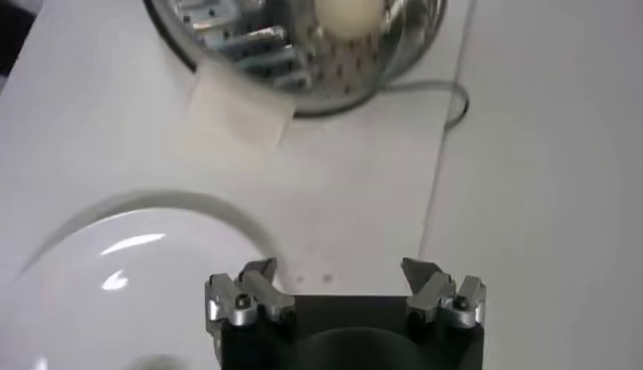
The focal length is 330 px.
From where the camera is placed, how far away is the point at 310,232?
1.612 ft

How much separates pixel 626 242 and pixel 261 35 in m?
0.892

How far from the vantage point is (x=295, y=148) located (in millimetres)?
491

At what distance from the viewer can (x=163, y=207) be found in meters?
0.405

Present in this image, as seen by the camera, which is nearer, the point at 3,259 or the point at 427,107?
the point at 3,259

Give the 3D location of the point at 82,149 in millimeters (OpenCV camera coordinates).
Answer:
(-298, -46, 401)

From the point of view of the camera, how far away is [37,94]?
390 mm

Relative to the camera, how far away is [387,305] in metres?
0.157

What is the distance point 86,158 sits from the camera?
40.1 centimetres

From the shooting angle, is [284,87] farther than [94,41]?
No

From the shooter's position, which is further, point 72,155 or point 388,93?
point 388,93

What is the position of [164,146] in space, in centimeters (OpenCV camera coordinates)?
(-21.2, -5.3, 43.2)

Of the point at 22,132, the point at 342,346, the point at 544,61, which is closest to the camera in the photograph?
the point at 342,346

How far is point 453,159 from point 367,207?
0.190 meters

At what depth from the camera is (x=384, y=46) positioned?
37.1 cm

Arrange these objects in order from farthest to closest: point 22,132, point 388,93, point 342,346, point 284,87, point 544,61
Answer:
point 544,61 > point 388,93 > point 22,132 > point 284,87 > point 342,346

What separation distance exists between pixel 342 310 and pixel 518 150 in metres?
0.634

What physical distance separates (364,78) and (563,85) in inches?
23.28

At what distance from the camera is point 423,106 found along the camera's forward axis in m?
0.575

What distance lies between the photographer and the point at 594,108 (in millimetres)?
734

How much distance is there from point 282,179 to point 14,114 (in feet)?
1.066

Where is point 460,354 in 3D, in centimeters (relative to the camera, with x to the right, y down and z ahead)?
(5.4, 6.6, 12.9)

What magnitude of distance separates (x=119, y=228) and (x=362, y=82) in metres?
0.333
